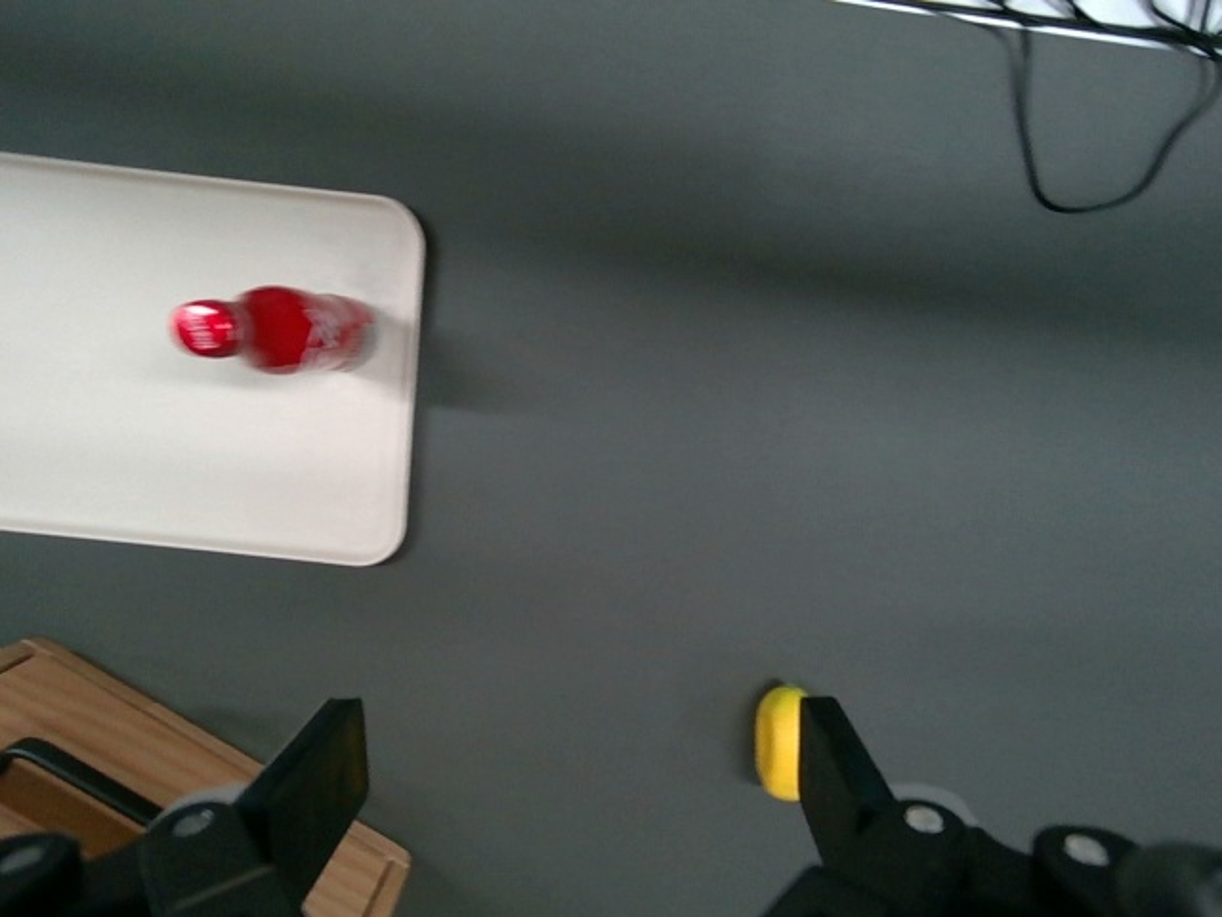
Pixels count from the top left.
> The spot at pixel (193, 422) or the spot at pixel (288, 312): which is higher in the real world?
spot at pixel (288, 312)
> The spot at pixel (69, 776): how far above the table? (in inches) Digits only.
4.5
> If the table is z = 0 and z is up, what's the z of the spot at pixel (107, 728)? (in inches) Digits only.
1.7
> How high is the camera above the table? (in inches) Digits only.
21.4
